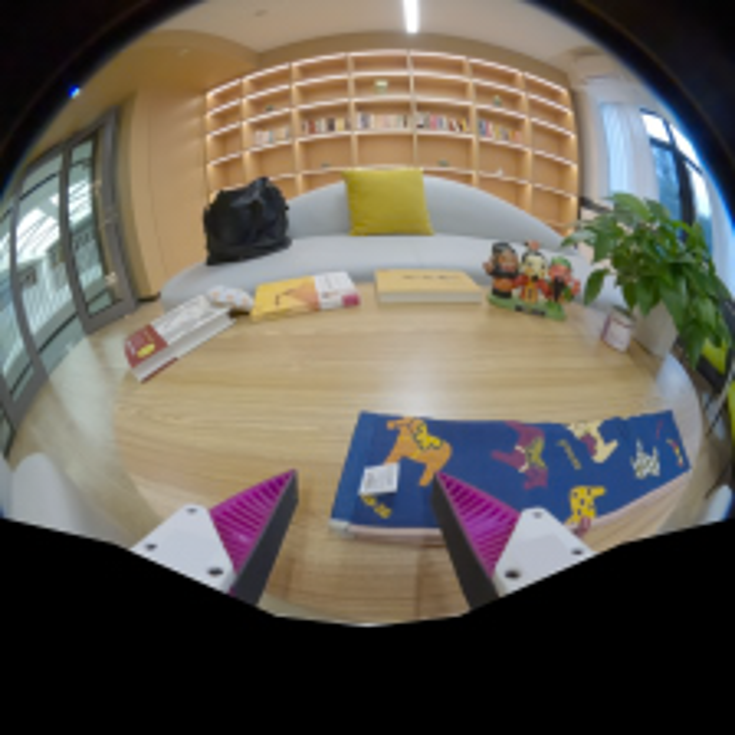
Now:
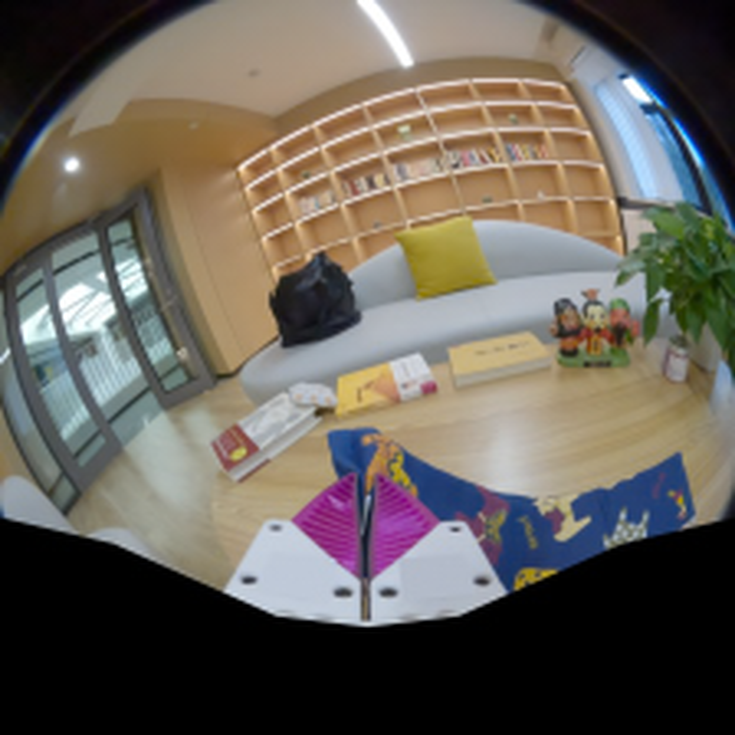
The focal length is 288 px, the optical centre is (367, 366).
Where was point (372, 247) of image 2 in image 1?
[315, 182]
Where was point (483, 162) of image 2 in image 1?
[451, 129]
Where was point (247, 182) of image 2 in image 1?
[211, 108]
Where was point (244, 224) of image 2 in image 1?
[195, 148]
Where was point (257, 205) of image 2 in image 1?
[213, 130]
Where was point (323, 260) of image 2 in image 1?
[264, 183]
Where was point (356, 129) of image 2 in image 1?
[333, 74]
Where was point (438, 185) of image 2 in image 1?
[397, 140]
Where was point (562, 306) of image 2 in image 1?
[501, 249]
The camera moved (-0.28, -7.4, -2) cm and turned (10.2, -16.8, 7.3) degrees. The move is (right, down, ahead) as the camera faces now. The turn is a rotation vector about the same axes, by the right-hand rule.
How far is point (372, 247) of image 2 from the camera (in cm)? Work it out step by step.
Same point in image 1: (315, 182)
Lens distortion: too large to triangulate
Depth by eye ≈ 277.7 cm
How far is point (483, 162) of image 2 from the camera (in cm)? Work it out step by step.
Same point in image 1: (451, 129)
Lens distortion: too large to triangulate
Depth by eye ≈ 206.2 cm
